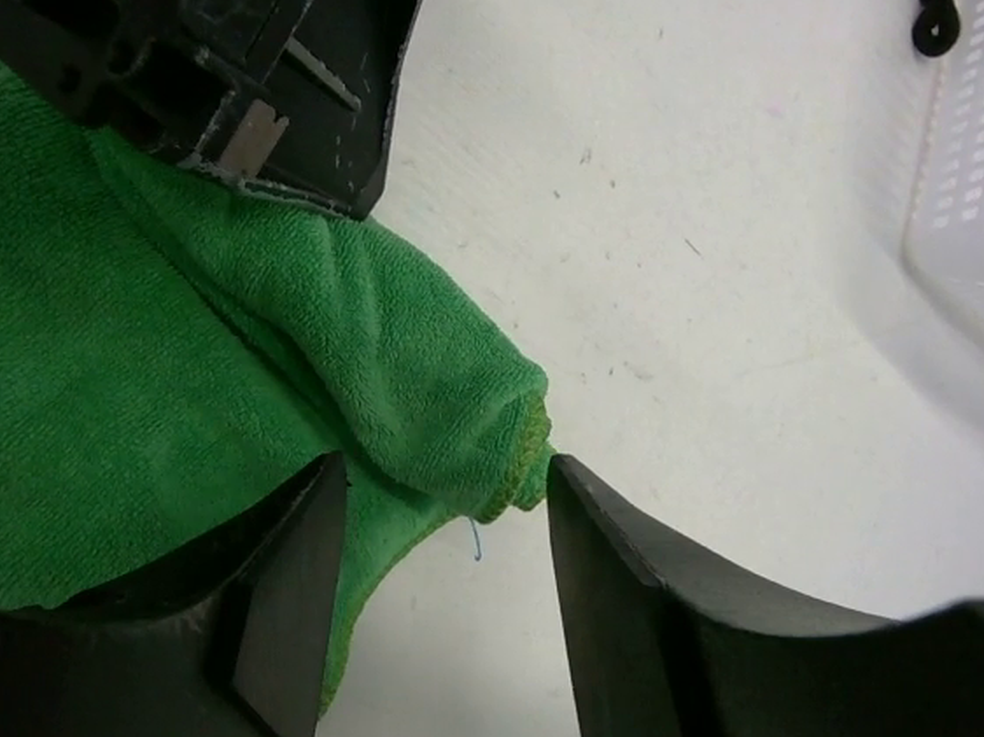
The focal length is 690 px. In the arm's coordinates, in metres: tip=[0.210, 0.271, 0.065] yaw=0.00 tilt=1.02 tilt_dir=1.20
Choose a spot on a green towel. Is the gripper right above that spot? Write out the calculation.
Green towel: pixel (125, 343)
Where the gripper would land: (404, 466)
Gap right in the picture ≈ -0.060 m
Gap up in the picture ≈ 0.029 m
Picture right, in the arm's axes = (cos(yaw), sin(yaw)) = (cos(0.00), sin(0.00)) = (1.000, 0.000)
Picture up, in the arm's axes = (-sin(yaw), cos(yaw)) = (0.000, 1.000)
Move = gap right × picture right + gap up × picture up = -0.060 × (1.000, 0.000) + 0.029 × (0.000, 1.000) = (-0.060, 0.029) m
Target = tip + move = (0.210, 0.271) + (-0.060, 0.029) = (0.150, 0.300) m
Length of the move = √((-0.060)² + 0.029²) = 0.067 m
Lined up (within 0.02 m)? 0.067 ≥ 0.02, so no
